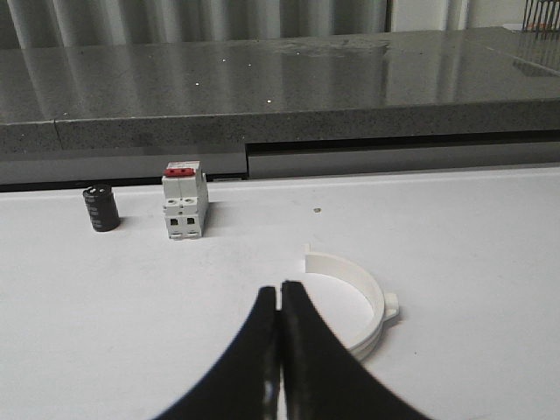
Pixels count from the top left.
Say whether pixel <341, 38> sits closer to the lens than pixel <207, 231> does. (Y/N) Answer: N
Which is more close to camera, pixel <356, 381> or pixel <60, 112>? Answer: pixel <356, 381>
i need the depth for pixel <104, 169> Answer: 573 millimeters
